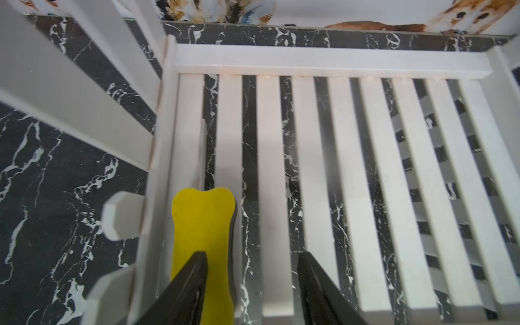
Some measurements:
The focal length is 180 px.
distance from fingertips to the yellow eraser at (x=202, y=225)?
3.4 cm.
